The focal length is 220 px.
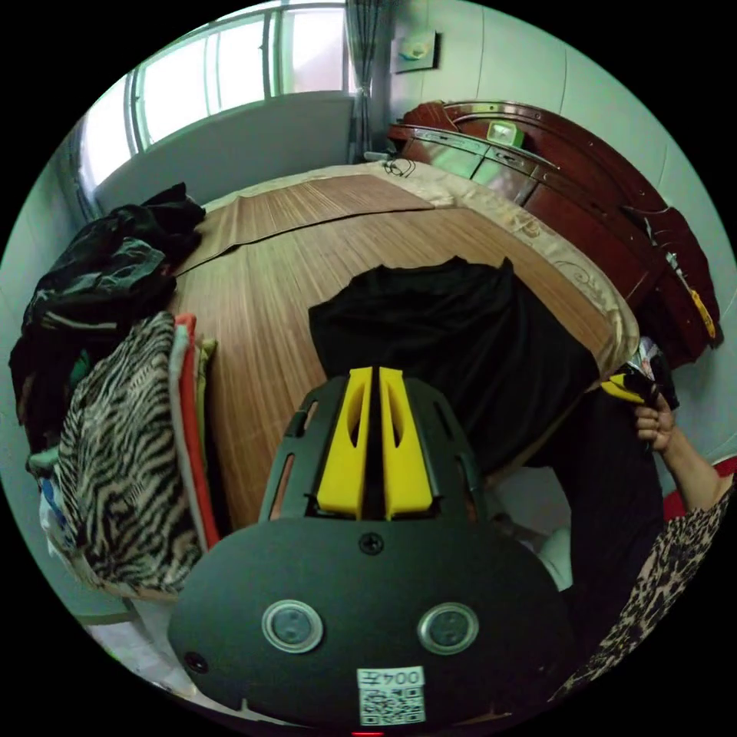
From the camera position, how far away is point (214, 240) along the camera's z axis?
21.51 inches

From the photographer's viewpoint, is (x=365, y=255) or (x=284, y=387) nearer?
(x=284, y=387)

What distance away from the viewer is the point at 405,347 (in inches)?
13.10

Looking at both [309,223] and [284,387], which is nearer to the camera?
[284,387]

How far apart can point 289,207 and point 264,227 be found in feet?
0.602

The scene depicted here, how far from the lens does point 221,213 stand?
0.699 metres

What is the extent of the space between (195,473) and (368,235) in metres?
0.649

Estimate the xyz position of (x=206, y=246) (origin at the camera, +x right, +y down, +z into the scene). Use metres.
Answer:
(-0.565, -0.442, 0.533)

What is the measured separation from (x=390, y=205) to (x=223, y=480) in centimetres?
92.8

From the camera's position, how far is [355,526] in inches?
1.93

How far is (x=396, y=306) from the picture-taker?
0.381 m

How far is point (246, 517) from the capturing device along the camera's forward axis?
0.218 m

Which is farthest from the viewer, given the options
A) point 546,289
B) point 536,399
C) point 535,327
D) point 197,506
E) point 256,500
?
point 546,289

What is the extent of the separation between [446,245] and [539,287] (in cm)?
29.3

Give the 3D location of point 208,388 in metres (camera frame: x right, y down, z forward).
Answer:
(-0.277, 0.023, 0.306)

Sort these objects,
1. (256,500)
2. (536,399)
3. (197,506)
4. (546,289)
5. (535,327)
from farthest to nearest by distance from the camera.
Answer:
(546,289)
(535,327)
(536,399)
(256,500)
(197,506)

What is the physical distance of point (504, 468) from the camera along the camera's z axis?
270 millimetres

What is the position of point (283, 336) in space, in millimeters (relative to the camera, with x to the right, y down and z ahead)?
(-154, -67, 358)

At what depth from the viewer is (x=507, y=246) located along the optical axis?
56.8 cm

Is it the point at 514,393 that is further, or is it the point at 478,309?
the point at 478,309

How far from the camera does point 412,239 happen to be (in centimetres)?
53.4

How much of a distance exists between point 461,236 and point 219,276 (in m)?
0.720

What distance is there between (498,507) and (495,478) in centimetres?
66.5
